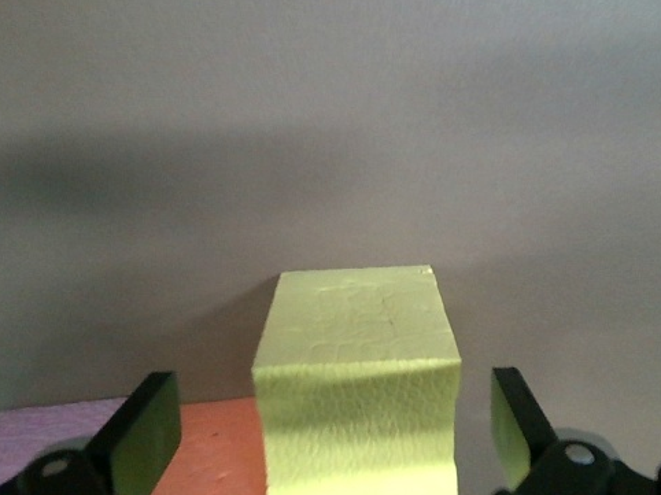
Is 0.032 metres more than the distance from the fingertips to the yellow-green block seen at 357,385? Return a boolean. true
